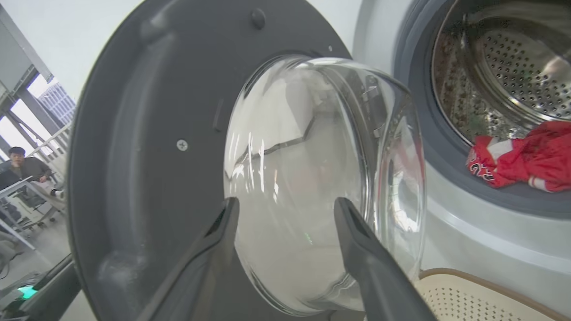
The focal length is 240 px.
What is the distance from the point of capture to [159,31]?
15.9 centimetres

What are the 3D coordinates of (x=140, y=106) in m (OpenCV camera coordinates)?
(-0.088, -0.033, 0.146)

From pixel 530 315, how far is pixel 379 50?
487mm

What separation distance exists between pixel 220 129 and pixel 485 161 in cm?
41.8

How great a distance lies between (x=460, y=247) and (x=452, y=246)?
0.017 m

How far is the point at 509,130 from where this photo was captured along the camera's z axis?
1.298 ft

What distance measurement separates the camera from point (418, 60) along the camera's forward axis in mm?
359

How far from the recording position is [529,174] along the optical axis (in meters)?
0.346

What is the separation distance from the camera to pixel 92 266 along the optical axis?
0.424 feet

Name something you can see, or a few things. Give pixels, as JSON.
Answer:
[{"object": "glass bowl", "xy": [309, 185]}, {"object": "person", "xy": [21, 166]}]

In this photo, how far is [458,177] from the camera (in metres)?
0.399

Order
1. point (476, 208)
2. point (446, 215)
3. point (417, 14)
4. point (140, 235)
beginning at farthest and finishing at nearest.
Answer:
1. point (446, 215)
2. point (476, 208)
3. point (417, 14)
4. point (140, 235)

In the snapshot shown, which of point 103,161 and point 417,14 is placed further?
point 417,14

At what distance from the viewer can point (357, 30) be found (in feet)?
1.308

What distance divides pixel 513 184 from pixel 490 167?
39 millimetres

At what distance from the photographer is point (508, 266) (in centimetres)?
37.0

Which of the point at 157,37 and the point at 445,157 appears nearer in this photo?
the point at 157,37

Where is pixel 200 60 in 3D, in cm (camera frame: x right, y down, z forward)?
(-6.0, -7.1, 17.5)
